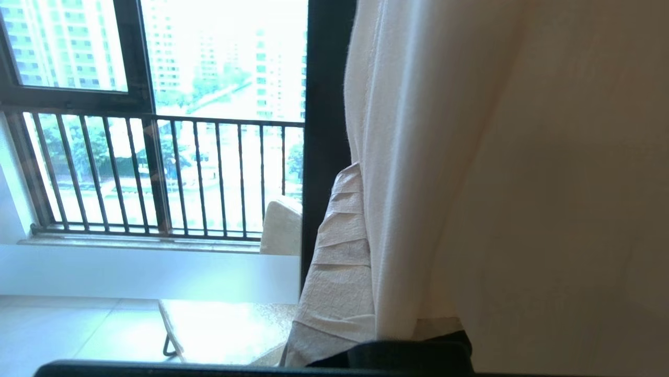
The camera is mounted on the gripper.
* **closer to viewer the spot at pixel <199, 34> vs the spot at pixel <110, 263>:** the spot at pixel <199, 34>
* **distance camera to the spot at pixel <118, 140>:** 180 centimetres
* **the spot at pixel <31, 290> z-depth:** 190 centimetres
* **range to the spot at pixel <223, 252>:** 194 centimetres
